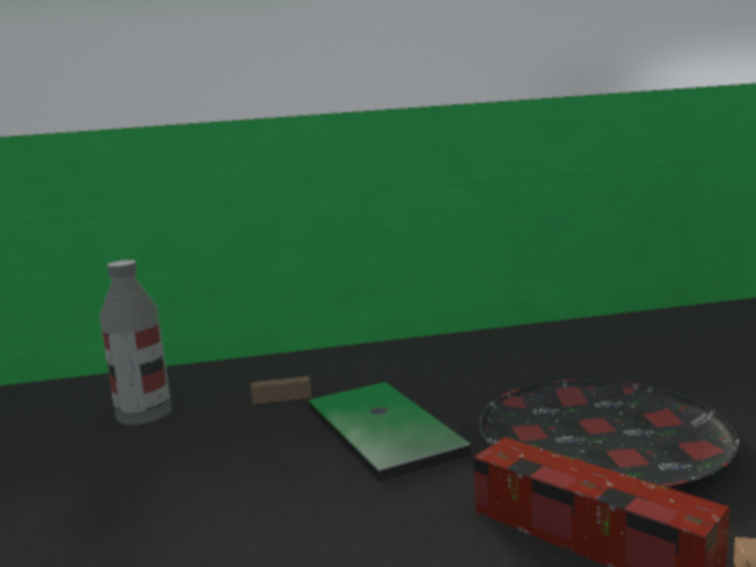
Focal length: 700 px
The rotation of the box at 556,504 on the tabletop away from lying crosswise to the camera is 43°.
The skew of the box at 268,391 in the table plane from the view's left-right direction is 8°.
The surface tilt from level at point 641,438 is 0°.
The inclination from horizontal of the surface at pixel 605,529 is 90°.
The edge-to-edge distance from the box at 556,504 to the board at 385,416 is 69 mm.
